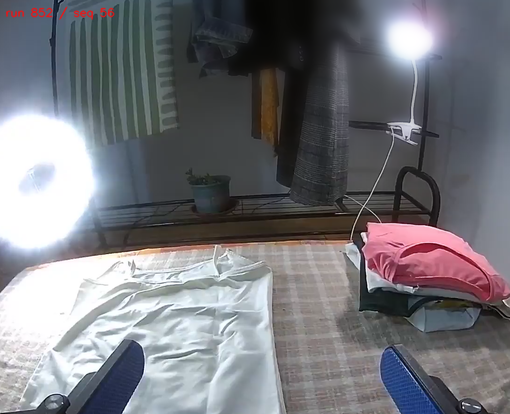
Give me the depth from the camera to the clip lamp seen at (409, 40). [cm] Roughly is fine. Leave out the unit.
62
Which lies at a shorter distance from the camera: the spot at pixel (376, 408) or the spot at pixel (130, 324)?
spot at pixel (376, 408)
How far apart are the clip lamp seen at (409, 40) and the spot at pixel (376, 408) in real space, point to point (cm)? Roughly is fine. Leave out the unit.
84
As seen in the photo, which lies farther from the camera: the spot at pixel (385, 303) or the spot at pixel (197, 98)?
spot at pixel (197, 98)
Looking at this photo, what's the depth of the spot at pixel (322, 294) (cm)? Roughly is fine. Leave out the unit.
43
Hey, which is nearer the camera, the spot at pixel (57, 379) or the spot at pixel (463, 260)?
spot at pixel (57, 379)
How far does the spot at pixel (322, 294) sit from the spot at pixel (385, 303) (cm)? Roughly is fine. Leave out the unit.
11
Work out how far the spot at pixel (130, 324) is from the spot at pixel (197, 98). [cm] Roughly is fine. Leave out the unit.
123
